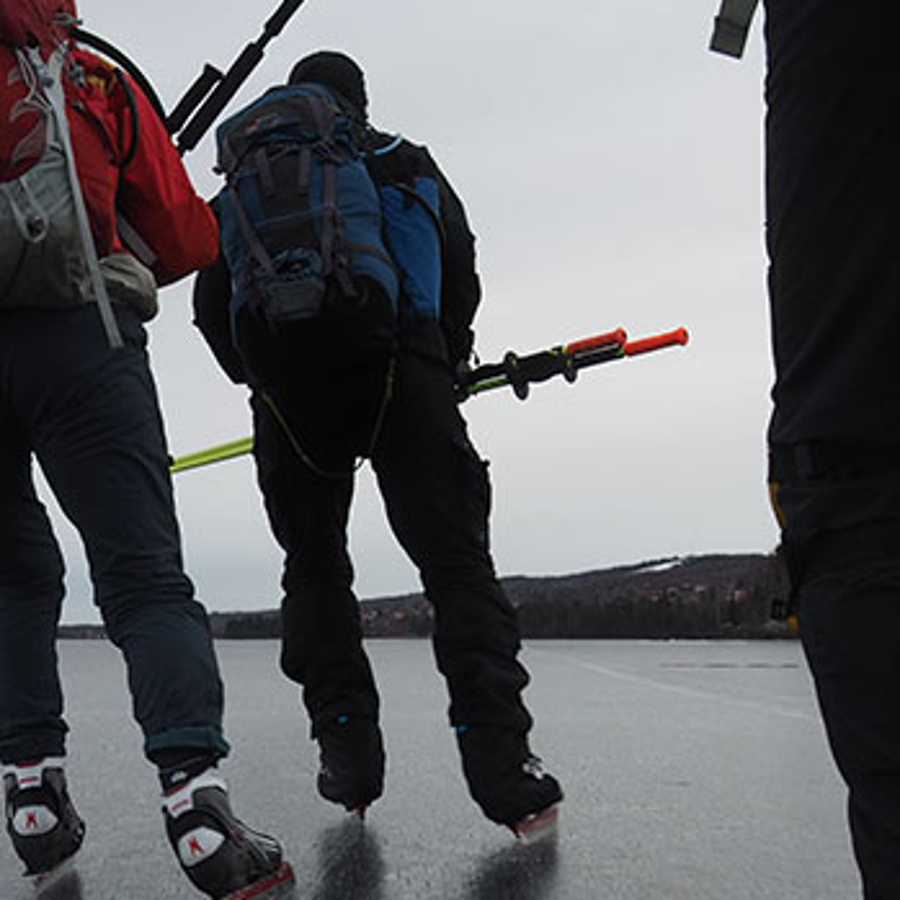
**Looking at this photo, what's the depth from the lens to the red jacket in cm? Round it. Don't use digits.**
two hundred thirteen centimetres

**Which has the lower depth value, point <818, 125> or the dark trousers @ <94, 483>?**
point <818, 125>

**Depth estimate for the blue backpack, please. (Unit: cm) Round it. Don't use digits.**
two hundred thirty-seven centimetres

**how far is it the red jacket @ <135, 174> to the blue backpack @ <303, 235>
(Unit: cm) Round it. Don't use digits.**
thirty-six centimetres

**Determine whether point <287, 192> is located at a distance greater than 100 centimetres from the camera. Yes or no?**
yes

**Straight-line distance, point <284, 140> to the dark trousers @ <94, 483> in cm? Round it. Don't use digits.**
eighty-five centimetres

